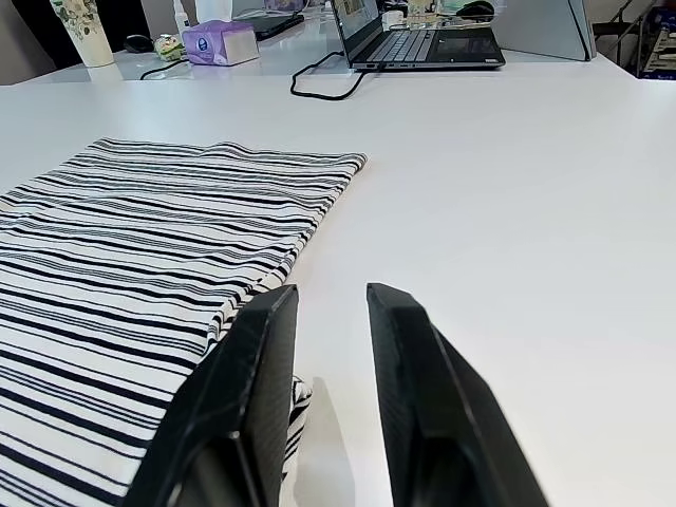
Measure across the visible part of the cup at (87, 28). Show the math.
Physical span: about 7.4 cm
Endpoints: (70, 38), (100, 22)
Span in the image = sqrt((100 - 70)^2 + (38 - 22)^2) = 34 px
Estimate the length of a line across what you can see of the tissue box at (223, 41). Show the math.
Physical span: about 14.6 cm
Endpoints: (185, 49), (255, 36)
Span in the image = sqrt((255 - 185)^2 + (49 - 36)^2) = 71 px
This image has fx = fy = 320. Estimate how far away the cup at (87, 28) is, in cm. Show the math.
Distance from the camera = focal length * physical span / span in the image = 320 * 7.4 / 34 = 69.6 cm
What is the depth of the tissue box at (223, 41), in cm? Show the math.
Distance from the camera = focal length * physical span / span in the image = 320 * 14.6 / 71 = 65.8 cm
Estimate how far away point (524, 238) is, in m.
0.220
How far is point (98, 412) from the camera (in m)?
0.145
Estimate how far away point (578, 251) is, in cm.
20.7
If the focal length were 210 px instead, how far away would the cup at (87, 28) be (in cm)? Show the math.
Distance from the camera = focal length * physical span / span in the image = 210 * 7.4 / 34 = 45.7 cm
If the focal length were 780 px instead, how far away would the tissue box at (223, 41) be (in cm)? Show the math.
Distance from the camera = focal length * physical span / span in the image = 780 * 14.6 / 71 = 160.4 cm
